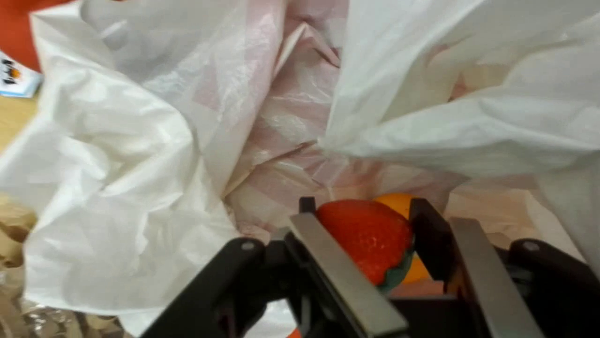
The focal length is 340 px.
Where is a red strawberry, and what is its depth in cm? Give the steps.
Position in the image: (369, 229)
Edges: (346, 200), (399, 263)
Span in the image = √((399 - 346)² + (263 - 200)²) = 82 px
True span ≈ 3.5 cm
Depth = focal length × true span / span in the image = 340 × 3.5 / 82 = 14.5 cm
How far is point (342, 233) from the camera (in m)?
0.136
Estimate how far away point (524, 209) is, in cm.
29.4
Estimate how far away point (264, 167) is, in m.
0.296
